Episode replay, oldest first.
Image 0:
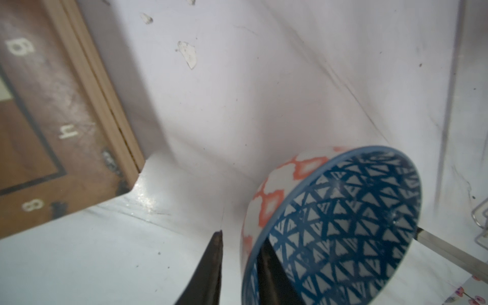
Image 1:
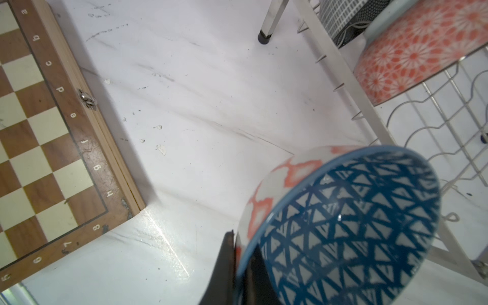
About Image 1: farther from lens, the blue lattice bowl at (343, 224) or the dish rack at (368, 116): the dish rack
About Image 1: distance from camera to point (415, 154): 3 in
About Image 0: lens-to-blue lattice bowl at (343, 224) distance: 5 in
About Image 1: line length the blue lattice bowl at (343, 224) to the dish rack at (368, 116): 4 in
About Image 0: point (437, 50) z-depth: 6 in
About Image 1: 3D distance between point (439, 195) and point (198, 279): 9 in
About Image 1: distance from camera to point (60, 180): 6 in
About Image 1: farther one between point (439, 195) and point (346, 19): point (346, 19)
